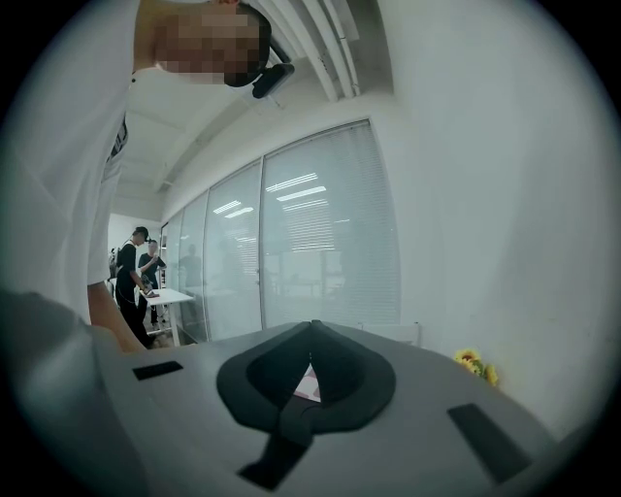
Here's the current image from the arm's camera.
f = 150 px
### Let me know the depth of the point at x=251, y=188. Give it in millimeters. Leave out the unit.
1390

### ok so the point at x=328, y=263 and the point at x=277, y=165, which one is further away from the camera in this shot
point at x=277, y=165

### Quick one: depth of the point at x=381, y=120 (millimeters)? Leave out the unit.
883

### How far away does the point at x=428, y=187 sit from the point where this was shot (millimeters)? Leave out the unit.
740

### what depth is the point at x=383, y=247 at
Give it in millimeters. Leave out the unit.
861

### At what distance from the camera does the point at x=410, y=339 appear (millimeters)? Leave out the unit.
688

